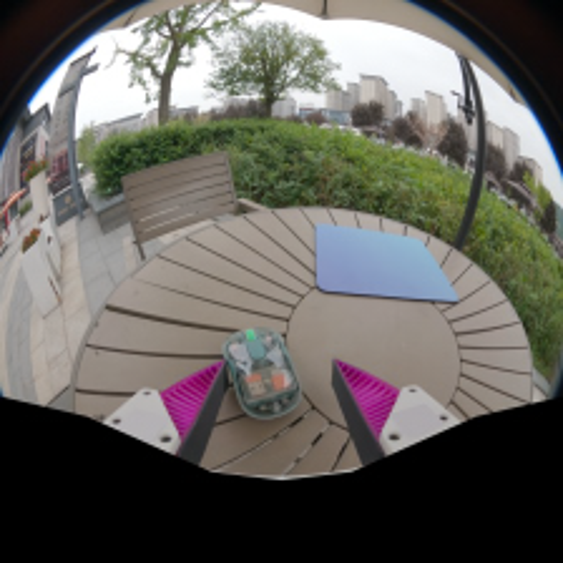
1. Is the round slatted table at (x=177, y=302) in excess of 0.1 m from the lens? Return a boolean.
True
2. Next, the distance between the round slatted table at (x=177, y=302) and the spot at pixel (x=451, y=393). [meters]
Around 0.370 m.
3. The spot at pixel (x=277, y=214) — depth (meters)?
I'd estimate 0.500 m.
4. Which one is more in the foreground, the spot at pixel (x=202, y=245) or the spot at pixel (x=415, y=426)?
The spot at pixel (x=415, y=426).
